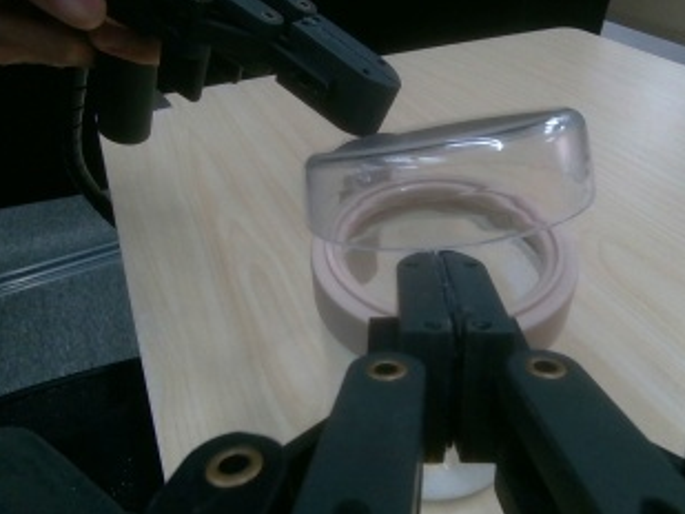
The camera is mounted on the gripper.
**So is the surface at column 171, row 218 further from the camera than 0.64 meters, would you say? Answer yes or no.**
no

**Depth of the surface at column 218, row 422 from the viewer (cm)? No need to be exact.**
21 centimeters

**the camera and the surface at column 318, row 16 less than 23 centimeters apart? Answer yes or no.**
yes

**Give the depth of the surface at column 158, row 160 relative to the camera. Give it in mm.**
382 millimeters

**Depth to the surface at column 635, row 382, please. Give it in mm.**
203 millimeters

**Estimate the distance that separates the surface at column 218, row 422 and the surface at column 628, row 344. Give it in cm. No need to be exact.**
19 centimeters

